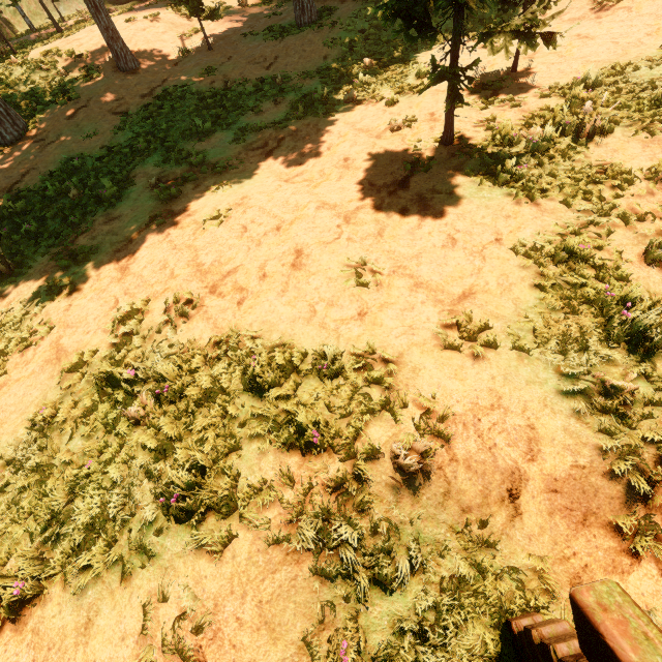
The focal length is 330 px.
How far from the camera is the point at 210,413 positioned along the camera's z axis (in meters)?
4.41

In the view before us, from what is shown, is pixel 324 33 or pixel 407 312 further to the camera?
pixel 324 33

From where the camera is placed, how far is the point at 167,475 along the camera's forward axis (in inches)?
157

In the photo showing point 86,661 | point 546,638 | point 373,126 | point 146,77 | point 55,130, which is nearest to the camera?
point 546,638

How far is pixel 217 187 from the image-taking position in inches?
352

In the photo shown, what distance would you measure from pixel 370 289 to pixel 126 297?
194 inches

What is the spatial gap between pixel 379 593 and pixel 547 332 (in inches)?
157

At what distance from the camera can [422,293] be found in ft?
18.0

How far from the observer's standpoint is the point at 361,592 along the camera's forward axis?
3646mm

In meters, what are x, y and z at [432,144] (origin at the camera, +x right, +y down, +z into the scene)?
(2.62, -4.80, 8.52)

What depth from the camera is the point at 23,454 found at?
16.2 ft

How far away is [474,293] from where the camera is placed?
5.38m

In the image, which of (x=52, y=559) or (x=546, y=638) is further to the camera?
(x=52, y=559)

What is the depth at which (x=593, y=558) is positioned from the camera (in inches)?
148

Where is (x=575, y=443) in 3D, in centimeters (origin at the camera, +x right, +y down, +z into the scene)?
(289, 133, 392)

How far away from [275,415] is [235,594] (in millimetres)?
1818

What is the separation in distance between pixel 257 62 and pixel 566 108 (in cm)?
1249

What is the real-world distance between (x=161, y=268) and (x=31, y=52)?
17.7 m

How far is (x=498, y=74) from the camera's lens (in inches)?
402

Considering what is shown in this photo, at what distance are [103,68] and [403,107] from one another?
13428mm

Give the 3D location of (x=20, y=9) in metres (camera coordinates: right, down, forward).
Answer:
(-19.93, -20.59, 21.22)

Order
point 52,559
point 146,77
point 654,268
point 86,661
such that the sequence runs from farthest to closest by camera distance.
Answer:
point 146,77
point 654,268
point 52,559
point 86,661

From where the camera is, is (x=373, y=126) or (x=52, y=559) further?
(x=373, y=126)
